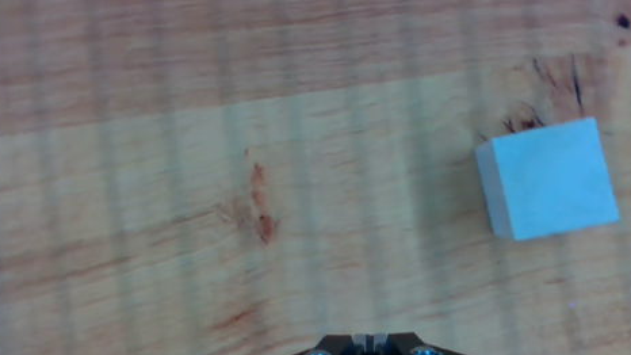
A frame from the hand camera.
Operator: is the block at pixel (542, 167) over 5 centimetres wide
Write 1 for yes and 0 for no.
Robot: 1
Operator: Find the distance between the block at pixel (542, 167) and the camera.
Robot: It's about 13.3 inches away.
